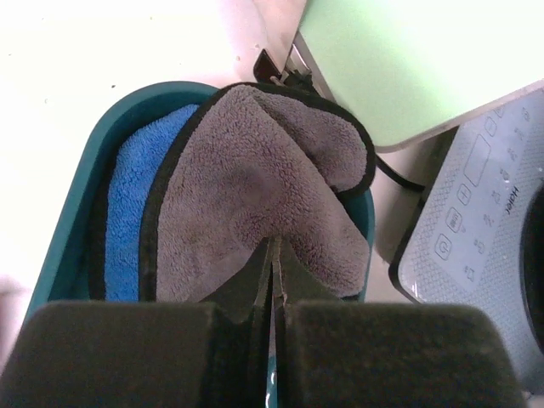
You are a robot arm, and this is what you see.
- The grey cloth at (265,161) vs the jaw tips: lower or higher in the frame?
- Higher
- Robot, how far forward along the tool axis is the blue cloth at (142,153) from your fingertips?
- About 4.1 cm
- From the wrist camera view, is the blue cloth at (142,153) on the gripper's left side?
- Yes
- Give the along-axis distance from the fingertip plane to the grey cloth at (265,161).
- About 3.2 cm
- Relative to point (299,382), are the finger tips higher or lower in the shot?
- Higher
